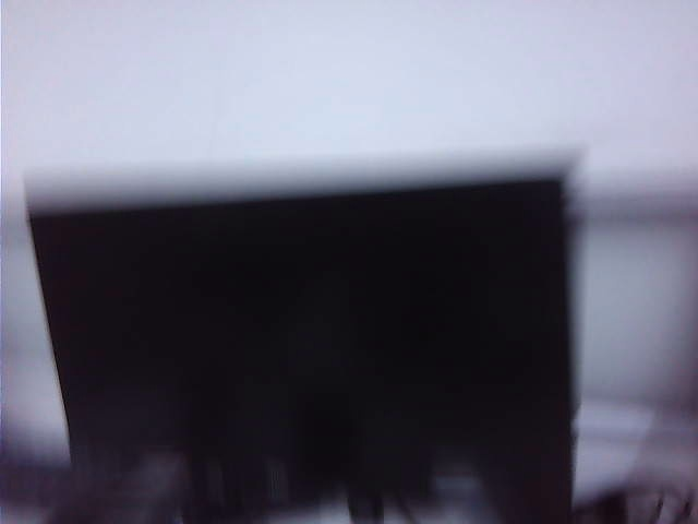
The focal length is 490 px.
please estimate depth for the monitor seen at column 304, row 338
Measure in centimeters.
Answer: Around 44.4 cm.
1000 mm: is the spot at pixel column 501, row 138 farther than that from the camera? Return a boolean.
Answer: False
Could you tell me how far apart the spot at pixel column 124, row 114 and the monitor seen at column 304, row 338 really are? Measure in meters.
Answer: 0.359 m or so.
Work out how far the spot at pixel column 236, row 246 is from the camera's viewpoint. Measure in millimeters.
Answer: I'd estimate 441 mm.
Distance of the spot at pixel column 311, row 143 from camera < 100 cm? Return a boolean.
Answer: True
